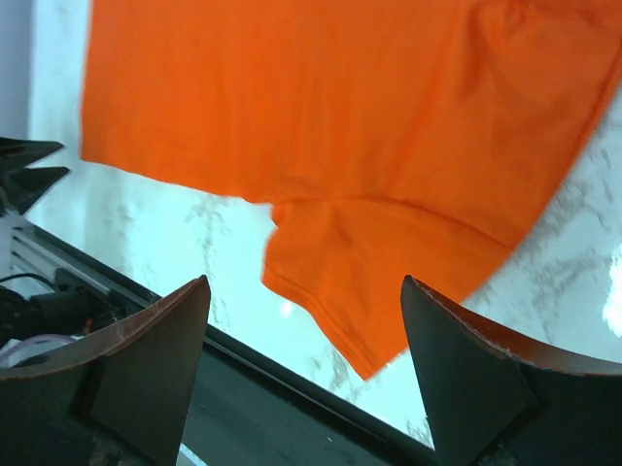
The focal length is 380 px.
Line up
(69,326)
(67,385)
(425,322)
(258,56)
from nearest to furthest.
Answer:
(67,385), (425,322), (258,56), (69,326)

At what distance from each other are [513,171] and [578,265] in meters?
0.061

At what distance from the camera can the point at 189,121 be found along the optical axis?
0.378 m

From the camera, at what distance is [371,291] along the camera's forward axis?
0.892 feet

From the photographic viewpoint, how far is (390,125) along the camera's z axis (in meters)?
0.257

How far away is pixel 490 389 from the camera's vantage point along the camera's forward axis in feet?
0.251

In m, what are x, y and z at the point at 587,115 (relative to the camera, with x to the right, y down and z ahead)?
(0.142, -0.061, 0.192)

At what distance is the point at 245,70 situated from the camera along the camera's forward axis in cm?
33.1

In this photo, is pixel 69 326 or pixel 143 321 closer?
pixel 143 321

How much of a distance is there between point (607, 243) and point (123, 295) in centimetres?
48.8

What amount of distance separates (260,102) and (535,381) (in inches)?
11.98

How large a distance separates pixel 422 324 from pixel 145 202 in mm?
398

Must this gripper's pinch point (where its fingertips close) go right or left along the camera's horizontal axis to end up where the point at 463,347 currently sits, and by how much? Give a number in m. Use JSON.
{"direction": "right", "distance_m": 0.039}

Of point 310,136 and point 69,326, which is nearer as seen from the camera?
point 310,136

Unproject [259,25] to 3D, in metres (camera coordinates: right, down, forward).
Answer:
(-0.043, -0.177, 0.320)

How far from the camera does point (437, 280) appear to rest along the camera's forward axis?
0.242 metres

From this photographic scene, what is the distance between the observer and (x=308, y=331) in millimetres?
310

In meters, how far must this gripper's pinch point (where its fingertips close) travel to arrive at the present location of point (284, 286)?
0.148

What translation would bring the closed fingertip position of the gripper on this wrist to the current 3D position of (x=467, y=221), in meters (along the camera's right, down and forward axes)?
(0.097, -0.028, 0.077)

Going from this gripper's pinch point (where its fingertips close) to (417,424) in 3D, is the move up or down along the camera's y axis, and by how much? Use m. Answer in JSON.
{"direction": "down", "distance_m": 0.110}

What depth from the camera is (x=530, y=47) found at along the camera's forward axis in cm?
20.4

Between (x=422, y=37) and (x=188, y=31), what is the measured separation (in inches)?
9.81

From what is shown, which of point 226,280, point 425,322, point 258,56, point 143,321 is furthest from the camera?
point 226,280

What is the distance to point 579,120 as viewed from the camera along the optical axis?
0.636 feet

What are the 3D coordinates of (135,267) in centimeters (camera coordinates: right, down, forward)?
(-21.2, 4.1, 46.1)

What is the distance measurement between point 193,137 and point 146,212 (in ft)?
0.403

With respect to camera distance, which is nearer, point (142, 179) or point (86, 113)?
point (142, 179)
